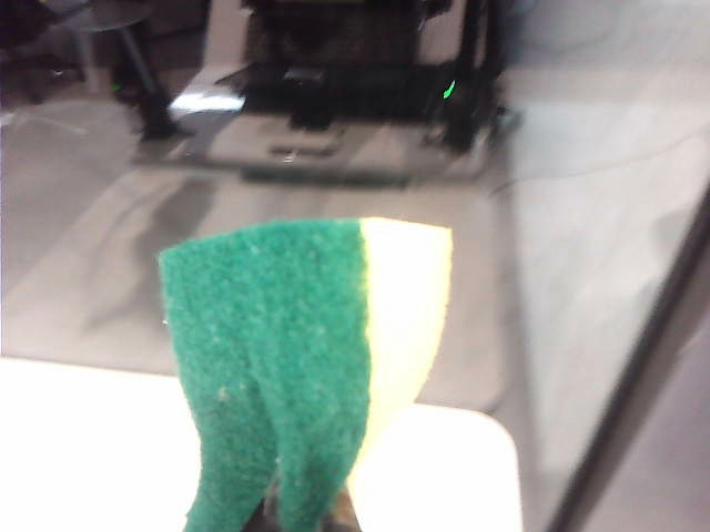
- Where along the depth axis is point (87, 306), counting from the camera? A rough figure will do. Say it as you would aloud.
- Seventy-three centimetres
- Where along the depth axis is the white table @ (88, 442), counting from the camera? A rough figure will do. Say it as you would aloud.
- Fifty-seven centimetres
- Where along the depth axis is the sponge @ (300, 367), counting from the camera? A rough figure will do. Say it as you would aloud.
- Eight centimetres
